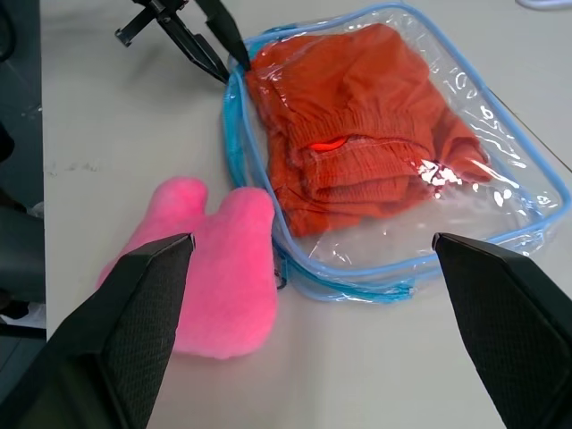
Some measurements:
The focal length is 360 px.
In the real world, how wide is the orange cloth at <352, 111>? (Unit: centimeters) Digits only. 14.7
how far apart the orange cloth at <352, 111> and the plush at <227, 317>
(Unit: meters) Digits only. 0.173
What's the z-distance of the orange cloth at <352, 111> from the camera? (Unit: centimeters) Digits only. 25.8
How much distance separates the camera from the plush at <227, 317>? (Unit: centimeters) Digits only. 16.4
